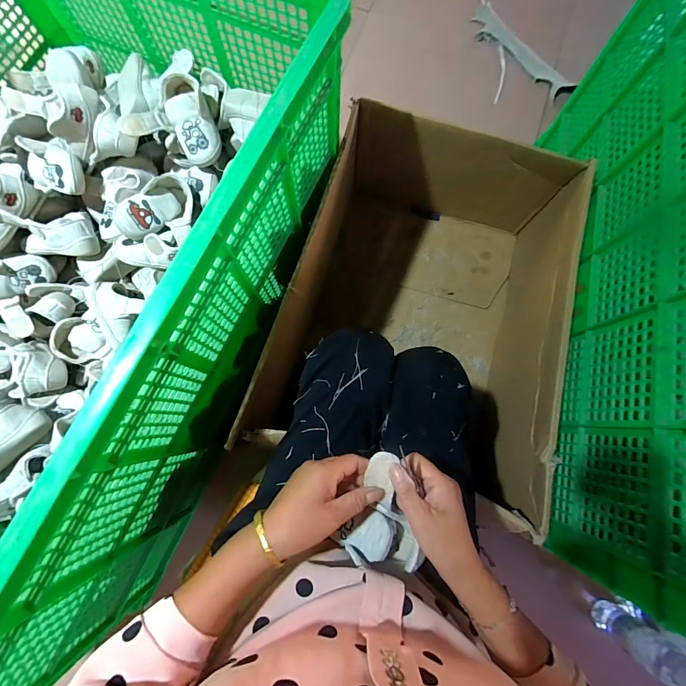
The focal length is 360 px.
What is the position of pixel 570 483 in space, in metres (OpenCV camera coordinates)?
(0.357, 0.220, 0.578)

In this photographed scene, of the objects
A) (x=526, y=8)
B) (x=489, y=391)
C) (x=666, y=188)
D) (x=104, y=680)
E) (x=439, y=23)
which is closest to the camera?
(x=104, y=680)

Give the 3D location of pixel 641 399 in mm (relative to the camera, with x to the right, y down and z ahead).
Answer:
(392, 73, 481)

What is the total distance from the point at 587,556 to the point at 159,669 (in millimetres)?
532

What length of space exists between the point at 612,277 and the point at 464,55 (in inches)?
34.49

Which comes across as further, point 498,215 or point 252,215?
point 498,215

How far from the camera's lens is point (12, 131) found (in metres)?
0.616

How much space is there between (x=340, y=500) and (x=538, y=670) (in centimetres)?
22.0

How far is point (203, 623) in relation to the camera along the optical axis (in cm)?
30.5

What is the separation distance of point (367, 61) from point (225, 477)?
120.7 cm

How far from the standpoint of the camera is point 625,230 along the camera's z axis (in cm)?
59.4

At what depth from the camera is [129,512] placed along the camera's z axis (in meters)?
0.515

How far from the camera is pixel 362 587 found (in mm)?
358

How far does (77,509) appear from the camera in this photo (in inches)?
15.43

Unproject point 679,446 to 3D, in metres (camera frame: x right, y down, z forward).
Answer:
(0.379, 0.116, 0.415)

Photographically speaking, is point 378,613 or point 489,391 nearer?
point 378,613

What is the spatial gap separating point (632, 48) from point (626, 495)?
0.788m

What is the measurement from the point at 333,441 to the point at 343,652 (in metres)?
0.203

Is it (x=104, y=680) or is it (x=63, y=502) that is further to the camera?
(x=63, y=502)

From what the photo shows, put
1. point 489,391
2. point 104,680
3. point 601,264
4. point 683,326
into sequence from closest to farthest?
1. point 104,680
2. point 683,326
3. point 601,264
4. point 489,391

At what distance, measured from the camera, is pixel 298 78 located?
410 millimetres

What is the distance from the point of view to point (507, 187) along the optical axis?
844mm

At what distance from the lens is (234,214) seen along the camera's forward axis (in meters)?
0.407
